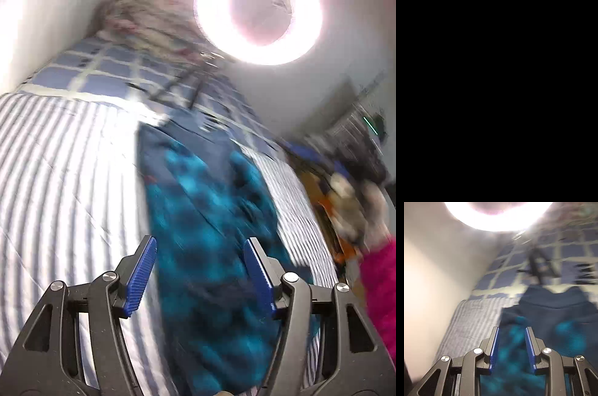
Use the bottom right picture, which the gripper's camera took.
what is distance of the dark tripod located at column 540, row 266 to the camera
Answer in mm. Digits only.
423
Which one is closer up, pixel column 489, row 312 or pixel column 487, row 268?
pixel column 489, row 312
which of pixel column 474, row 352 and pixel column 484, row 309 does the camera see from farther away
pixel column 484, row 309
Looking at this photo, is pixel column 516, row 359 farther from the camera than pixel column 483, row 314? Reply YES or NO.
NO
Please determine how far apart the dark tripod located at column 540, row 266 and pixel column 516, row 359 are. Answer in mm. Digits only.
357
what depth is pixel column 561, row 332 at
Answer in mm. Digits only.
204
